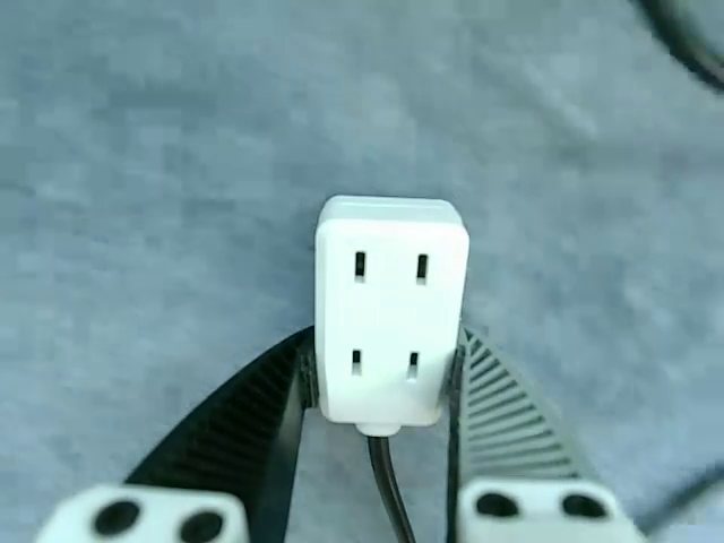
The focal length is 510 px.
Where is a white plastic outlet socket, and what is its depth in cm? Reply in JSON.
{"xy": [390, 265], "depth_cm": 10.6}
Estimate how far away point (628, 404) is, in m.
0.141
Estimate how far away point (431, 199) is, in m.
0.119
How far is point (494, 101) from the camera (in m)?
0.114
